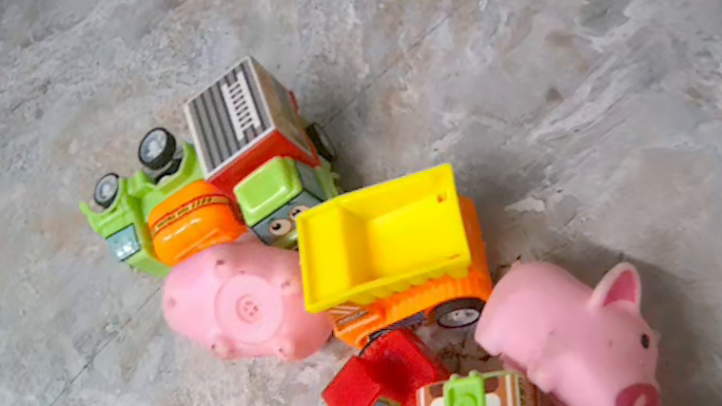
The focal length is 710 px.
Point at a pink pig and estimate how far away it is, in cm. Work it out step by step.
Position in the image: (573, 334)
Edge pixels: (487, 350), (657, 350)
Size in the image = 657 - 487 = 170 px
Real size: about 3.6 cm
Depth = focal length * real size / size in the image = 710 * 3.6 / 170 = 15.0 cm
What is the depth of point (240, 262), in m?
0.189
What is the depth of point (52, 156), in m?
0.286
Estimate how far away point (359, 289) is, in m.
0.169
